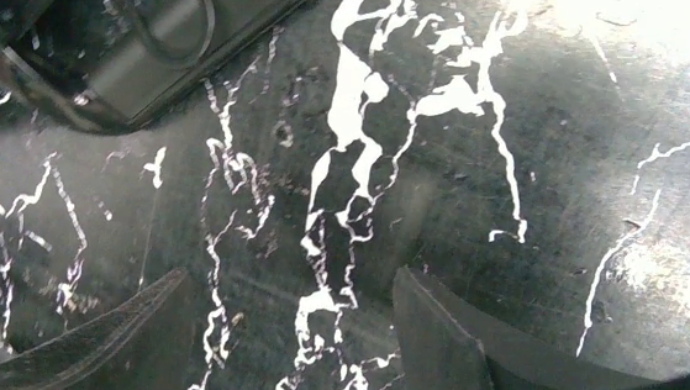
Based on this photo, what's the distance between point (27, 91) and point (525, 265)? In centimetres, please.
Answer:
17.4
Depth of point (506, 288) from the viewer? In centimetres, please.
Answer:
17.0
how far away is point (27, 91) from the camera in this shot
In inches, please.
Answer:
7.0
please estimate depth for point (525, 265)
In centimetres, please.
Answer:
16.6
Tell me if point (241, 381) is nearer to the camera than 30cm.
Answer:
Yes
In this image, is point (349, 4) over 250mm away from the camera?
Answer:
No
